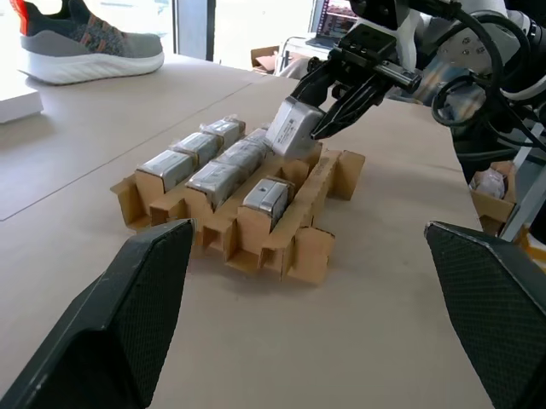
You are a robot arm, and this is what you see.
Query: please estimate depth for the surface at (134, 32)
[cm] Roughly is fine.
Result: 62 cm.
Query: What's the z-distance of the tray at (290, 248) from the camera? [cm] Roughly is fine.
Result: 22 cm.
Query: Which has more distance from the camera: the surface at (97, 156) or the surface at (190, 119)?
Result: The surface at (190, 119).
